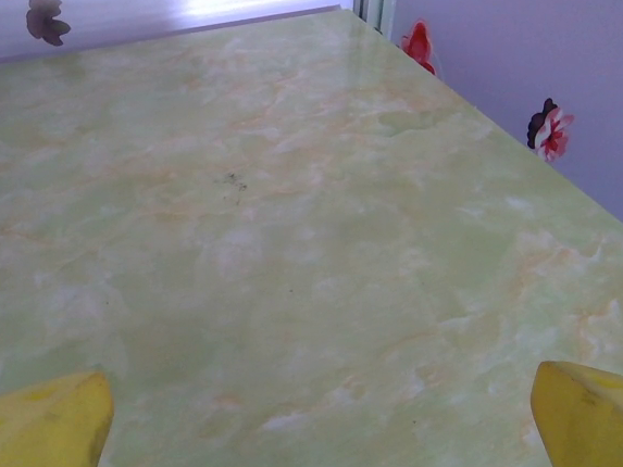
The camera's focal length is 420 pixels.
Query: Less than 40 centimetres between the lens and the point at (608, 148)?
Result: Yes
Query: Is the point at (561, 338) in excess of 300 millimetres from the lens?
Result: No
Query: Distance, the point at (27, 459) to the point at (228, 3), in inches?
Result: Straight line: 16.9 inches.
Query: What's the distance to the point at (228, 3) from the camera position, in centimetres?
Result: 40.8 centimetres or so.
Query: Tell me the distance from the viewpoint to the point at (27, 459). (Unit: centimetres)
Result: It's 7.1 centimetres away.
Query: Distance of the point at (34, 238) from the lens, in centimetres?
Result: The depth is 22.0 centimetres.
